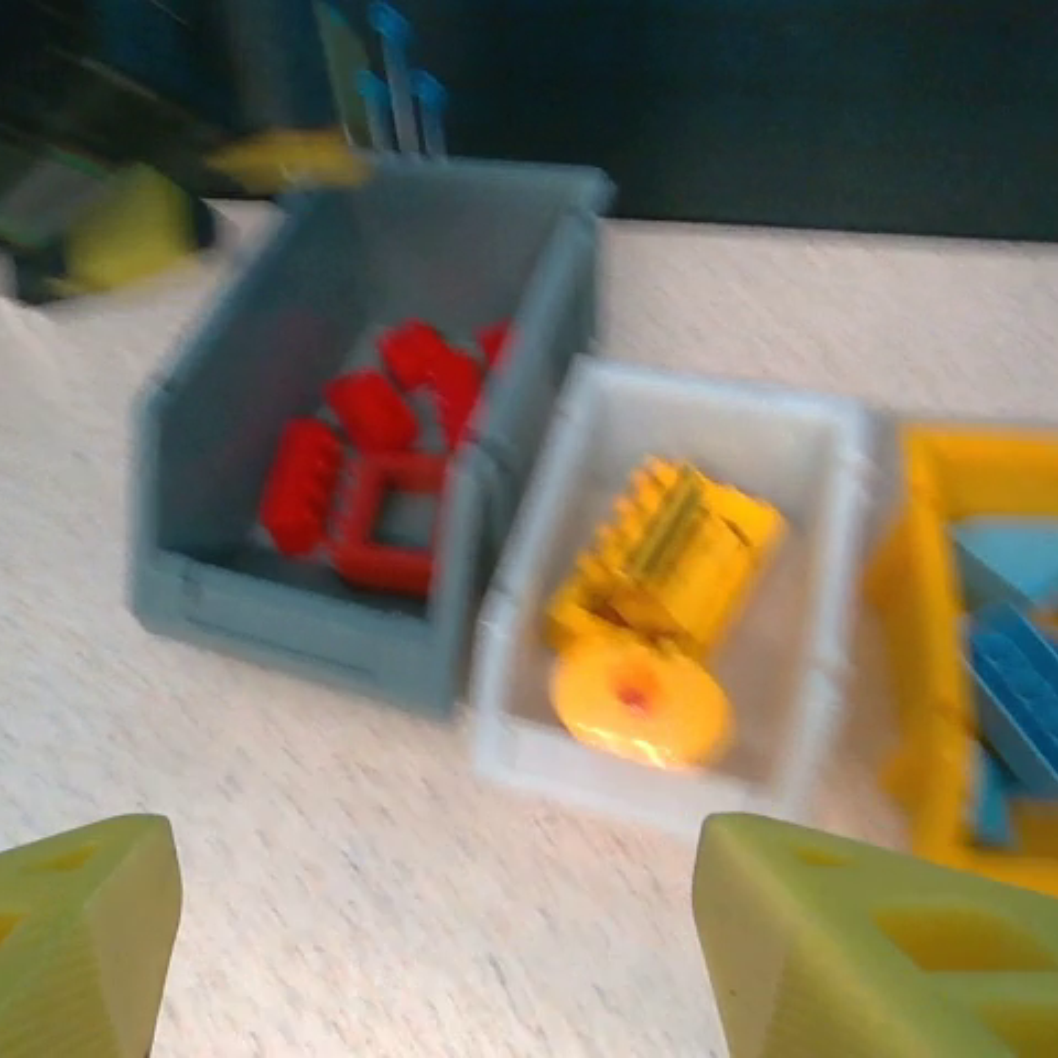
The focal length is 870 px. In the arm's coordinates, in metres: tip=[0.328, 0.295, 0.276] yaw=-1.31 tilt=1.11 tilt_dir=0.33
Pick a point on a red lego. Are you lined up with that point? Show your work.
Red lego: pixel (303, 474)
Going straight down, the gripper lands: below the picture
Error right in the picture ≈ -0.095 m
Error up in the picture ≈ 0.255 m
Picture right, in the arm's axes = (cos(yaw), sin(yaw)) = (cos(-1.31), sin(-1.31)) = (0.258, -0.966)
Picture up, in the arm's axes = (-sin(yaw), cos(yaw)) = (0.966, 0.258)
Move = error right * picture right + error up * picture up = -0.095 * (0.258, -0.966) + 0.255 * (0.966, 0.258) = (0.222, 0.158) m
Goal = tip + move = (0.328, 0.295) + (0.222, 0.158) = (0.550, 0.453) m
Length of the move = sqrt(0.222^2 + 0.158^2) = 0.272 m
Lined up (within 0.02 m)? 0.272 >= 0.02, so no
